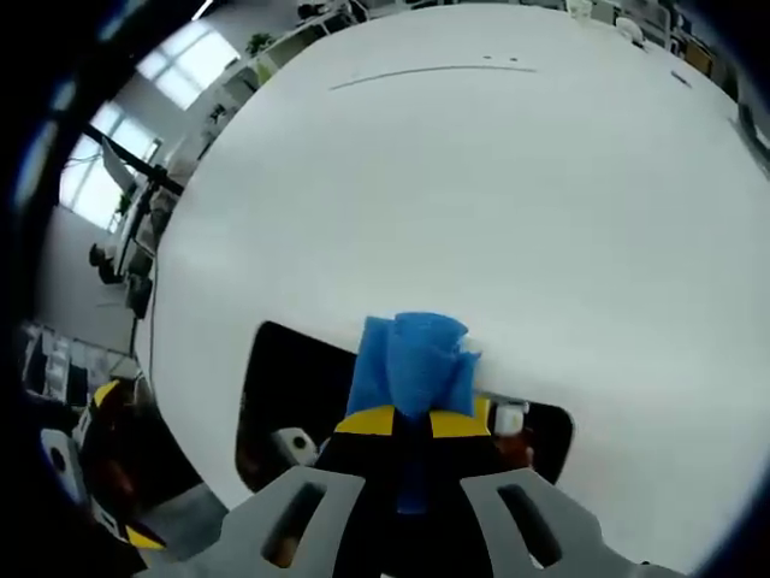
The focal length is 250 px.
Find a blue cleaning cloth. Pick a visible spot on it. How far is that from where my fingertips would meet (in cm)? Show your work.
Where the fingertips would meet: at (421, 397), depth: about 12.8 cm
Blue cleaning cloth: at (413, 366), depth: about 10.2 cm
Ahead = object depth - fingertip depth = 10.2 - 12.8 = -2.6 cm
Right of the fingertips: about -0.6 cm
Down from the fingertips: about -2.5 cm
Distance = sqrt(ahead^2 + right^2 + down^2) = sqrt((-2.6)^2 + (-0.6)^2 + (-2.5)^2) = 3.7 cm
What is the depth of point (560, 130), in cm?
14.9
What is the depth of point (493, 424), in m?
0.108
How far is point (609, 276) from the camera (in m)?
0.114
